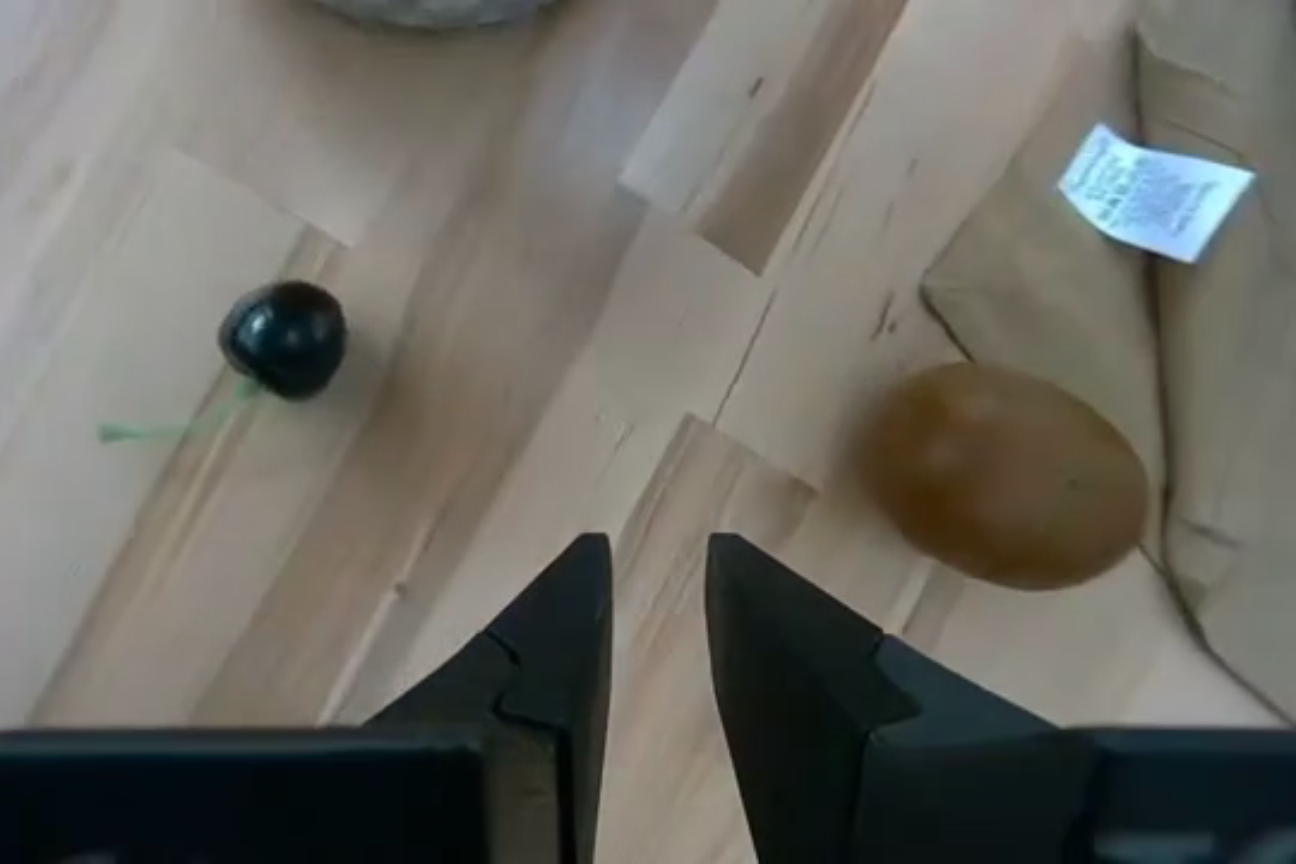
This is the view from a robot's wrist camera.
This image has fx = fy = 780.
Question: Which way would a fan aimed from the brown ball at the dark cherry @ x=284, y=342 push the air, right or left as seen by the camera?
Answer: Left

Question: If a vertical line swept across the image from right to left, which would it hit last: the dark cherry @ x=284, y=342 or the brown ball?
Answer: The dark cherry

